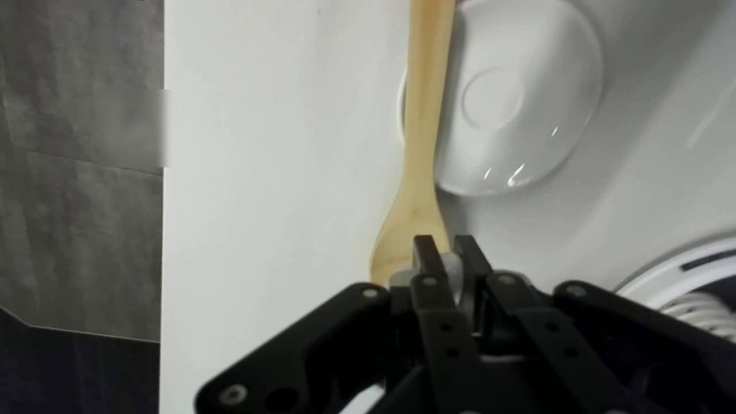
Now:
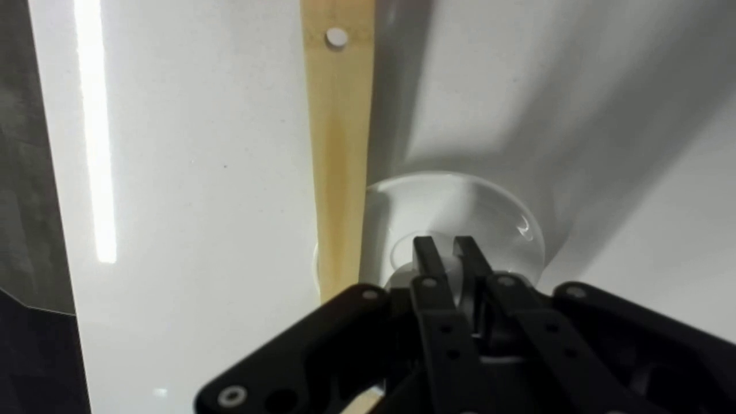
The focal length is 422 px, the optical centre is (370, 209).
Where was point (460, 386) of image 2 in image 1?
on the gripper
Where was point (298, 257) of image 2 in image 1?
[375, 116]
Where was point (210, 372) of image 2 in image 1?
[282, 261]
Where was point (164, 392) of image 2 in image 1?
[236, 289]
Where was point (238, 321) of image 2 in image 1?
[314, 196]
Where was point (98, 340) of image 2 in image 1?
[180, 227]
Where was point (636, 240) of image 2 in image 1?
[674, 81]
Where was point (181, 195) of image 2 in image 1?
[277, 50]
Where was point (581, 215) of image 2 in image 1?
[626, 55]
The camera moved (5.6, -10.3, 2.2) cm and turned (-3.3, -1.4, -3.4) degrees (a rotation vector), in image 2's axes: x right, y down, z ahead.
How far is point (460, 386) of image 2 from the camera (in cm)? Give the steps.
Same point in image 1: it moves with the camera, so can't triangulate
Estimated depth ~ 7.6 cm
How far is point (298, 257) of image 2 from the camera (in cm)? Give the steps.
Same point in image 1: (375, 116)
Lens distortion: small
Corrected for the turn = (375, 116) rotated by (3.3, 1.4, 3.4) degrees = (392, 91)
Parallax in y = 91 - 257 = -166 px
Pixels from centre = 91 - 209 = -118 px
Depth = (focal length * move down - pixels from centre * move ahead) / parallax = (422 * (-10.3) - (-118) * 2.2) / (-166) = (-4346.6 - (-259.6)) / (-166) = -4087 / (-166) = 24.6 cm
